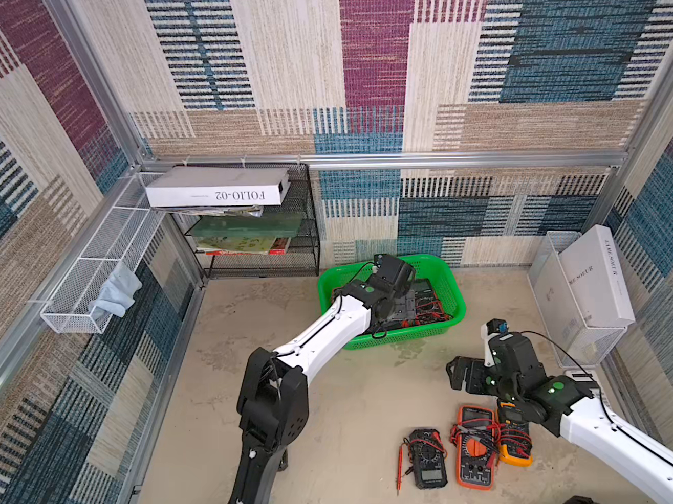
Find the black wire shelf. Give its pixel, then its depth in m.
(238, 221), 1.015 m
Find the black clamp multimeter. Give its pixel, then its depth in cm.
(427, 445), 83.9 cm
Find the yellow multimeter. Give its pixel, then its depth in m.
(515, 441), 0.842 m
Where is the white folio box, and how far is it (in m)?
(172, 183), 0.849 m
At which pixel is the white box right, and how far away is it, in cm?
(593, 262), 96.2 cm
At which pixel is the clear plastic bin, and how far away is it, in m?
(576, 343), 0.950 m
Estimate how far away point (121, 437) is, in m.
0.877
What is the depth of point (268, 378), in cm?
60.0
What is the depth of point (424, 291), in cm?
113.6
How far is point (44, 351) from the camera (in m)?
0.680
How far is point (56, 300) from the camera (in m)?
0.666
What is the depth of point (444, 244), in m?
1.208
